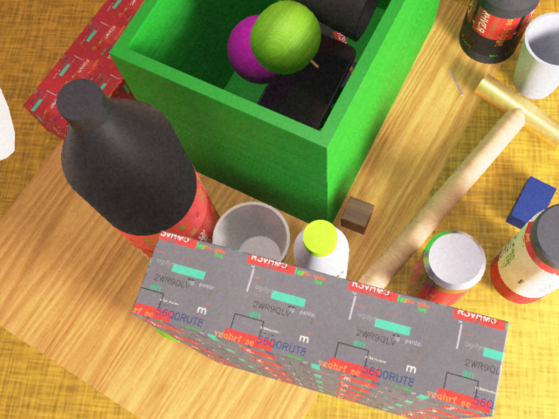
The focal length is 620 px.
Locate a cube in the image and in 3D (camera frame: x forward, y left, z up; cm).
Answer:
[356, 215], at (65.9, -8.2, -0.6)

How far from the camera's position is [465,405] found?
13.17 inches

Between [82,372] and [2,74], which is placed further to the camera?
[2,74]

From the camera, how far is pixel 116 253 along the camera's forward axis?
69.4 centimetres

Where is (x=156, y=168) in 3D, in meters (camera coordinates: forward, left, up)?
(0.457, 0.089, 0.030)

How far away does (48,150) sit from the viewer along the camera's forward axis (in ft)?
2.439

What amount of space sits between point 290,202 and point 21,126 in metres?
0.350

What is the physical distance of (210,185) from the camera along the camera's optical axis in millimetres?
713

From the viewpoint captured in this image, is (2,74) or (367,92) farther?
(2,74)

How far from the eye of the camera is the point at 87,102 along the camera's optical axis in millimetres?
400

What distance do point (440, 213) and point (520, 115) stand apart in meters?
0.148

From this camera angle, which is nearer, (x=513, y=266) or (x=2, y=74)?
(x=513, y=266)

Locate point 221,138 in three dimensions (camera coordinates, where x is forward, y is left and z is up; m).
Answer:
(0.574, 0.053, 0.065)

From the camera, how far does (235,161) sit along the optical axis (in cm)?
61.7

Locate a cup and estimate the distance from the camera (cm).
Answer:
(553, 48), 69.8 cm

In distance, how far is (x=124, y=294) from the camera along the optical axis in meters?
0.678

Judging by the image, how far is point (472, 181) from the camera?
2.194 feet

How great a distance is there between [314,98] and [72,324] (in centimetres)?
35.0

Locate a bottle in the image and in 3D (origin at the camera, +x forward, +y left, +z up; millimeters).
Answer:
[322, 249], at (533, -37, -34)

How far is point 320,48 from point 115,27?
24.2 centimetres

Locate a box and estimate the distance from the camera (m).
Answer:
[324,331], 0.354 m
